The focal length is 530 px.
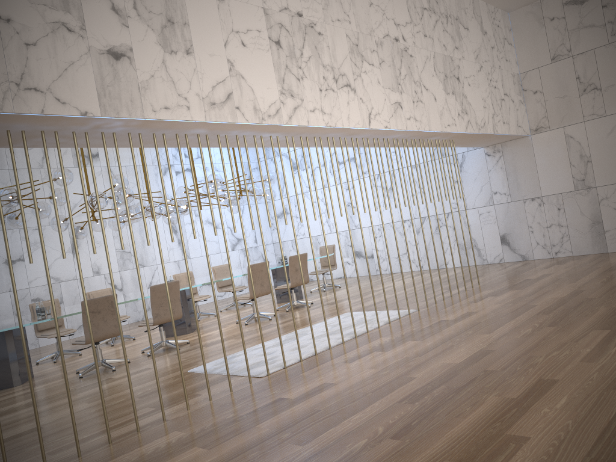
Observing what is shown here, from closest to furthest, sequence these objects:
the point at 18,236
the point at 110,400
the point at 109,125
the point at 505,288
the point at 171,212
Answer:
the point at 109,125, the point at 110,400, the point at 505,288, the point at 171,212, the point at 18,236

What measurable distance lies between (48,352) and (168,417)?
264 inches

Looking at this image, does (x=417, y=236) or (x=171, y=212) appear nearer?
(x=171, y=212)

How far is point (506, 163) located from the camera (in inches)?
437

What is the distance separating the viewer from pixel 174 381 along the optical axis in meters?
5.83

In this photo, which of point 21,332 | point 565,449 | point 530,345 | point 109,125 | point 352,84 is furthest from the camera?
point 352,84

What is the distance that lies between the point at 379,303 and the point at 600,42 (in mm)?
6258

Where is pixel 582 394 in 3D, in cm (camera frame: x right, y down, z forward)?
(176, 105, 343)

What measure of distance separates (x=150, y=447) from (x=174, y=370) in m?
2.59

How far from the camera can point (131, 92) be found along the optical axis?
4.34 meters

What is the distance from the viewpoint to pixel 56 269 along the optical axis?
37.7 feet

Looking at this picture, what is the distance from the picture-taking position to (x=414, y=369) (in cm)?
464

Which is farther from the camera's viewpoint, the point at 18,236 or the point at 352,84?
the point at 18,236

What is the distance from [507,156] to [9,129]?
375 inches

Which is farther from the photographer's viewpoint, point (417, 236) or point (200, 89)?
point (417, 236)

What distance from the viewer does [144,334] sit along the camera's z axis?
10.2m

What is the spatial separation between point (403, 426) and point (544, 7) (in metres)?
9.63

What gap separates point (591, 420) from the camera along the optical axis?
3030 millimetres

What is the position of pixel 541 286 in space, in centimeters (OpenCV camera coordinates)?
(337, 79, 769)

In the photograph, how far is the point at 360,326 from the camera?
22.9ft

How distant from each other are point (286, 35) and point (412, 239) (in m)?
7.89

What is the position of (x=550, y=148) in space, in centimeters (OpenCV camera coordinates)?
(475, -161, 1048)

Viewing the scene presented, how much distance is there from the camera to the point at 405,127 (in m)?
7.31
